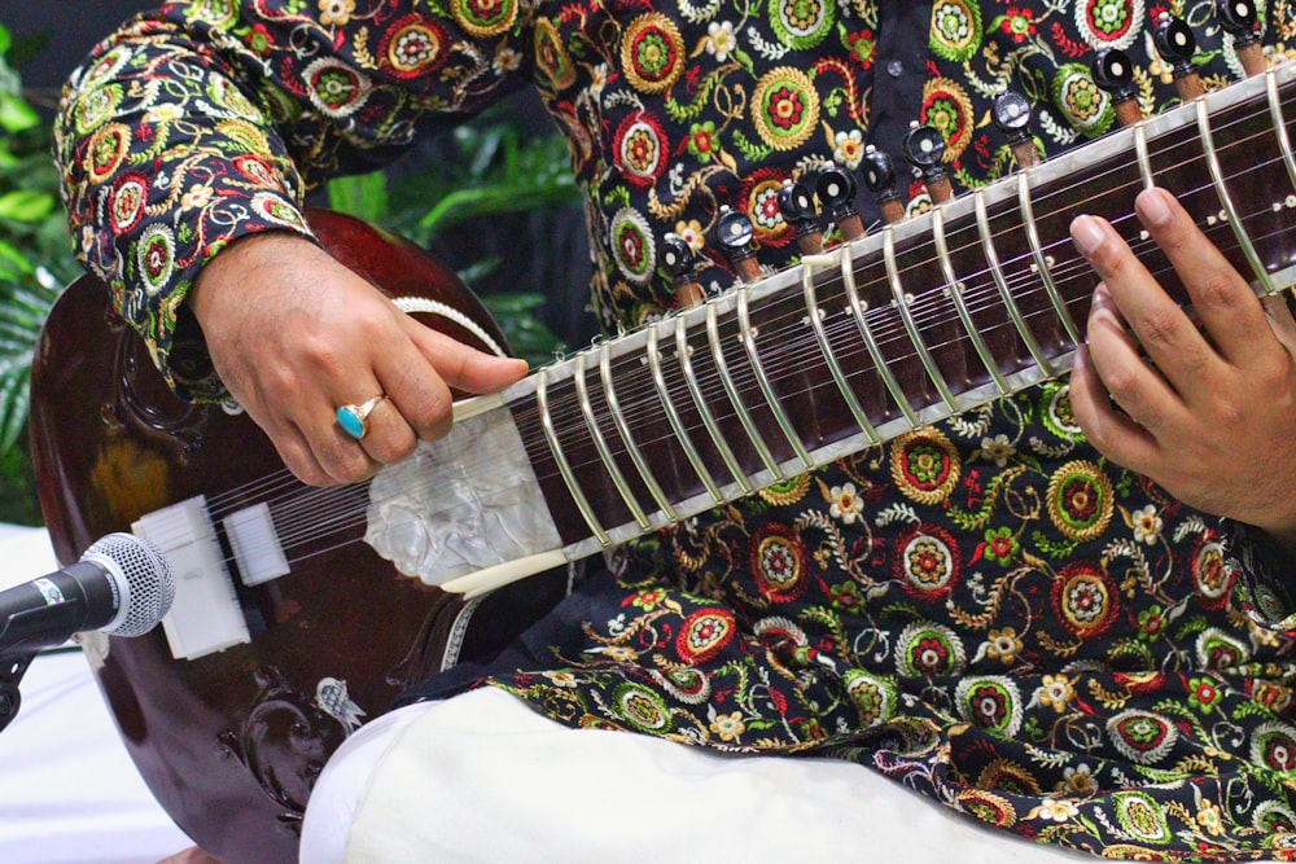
1. What is the depth value of the curved metal fret at 1229,200?
A: 43 centimeters
B: 82 centimeters
B
2. wondering how long the curved metal fret at 1229,200 is
A: 9 centimeters
B: 18 centimeters
C: 4 centimeters
A
3. Please estimate the real-world length of the microphone mesh head at 136,580, taking its longest visible dimension.
A: 3 centimeters
B: 5 centimeters
B
